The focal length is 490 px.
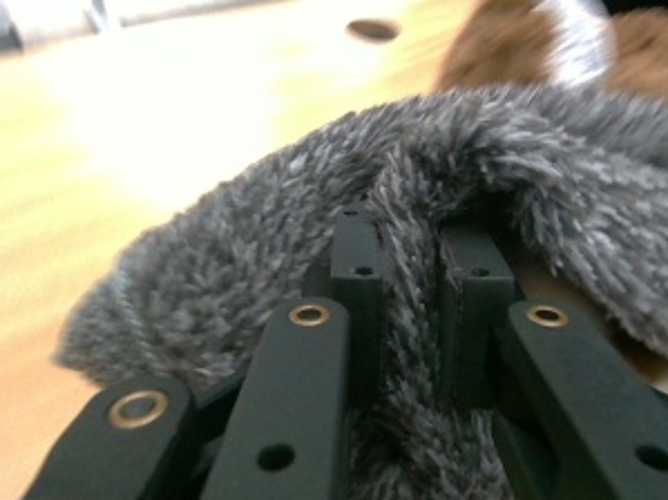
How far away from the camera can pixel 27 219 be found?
0.904 ft

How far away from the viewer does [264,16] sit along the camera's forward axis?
0.445 metres

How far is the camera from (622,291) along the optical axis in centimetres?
8.6

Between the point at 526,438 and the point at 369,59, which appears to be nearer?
the point at 526,438

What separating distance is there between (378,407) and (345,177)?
56 millimetres

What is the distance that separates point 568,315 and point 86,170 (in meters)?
0.302

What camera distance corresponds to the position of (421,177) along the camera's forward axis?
0.326ft

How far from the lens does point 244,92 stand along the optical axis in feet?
1.200

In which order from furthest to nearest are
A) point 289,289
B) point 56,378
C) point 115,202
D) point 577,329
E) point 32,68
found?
point 32,68 → point 115,202 → point 56,378 → point 289,289 → point 577,329

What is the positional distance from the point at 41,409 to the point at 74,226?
10.5 centimetres

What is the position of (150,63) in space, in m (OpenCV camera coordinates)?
(-0.141, -0.145, 0.384)

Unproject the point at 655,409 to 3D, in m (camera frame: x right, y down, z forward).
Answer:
(0.037, 0.019, 0.053)

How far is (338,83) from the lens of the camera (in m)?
0.380

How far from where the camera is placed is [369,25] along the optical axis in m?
0.447

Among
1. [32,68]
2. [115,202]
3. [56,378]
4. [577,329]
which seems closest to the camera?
[577,329]

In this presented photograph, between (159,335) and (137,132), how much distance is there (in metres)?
0.260

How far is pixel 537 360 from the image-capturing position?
6.3 centimetres

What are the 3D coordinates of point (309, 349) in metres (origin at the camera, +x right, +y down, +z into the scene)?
(-0.003, 0.014, 0.069)

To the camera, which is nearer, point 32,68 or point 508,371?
point 508,371

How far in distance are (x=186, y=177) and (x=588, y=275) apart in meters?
0.260

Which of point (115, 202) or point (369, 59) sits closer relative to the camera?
point (115, 202)

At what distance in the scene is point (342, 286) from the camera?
0.083 metres

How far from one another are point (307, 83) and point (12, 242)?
225 millimetres
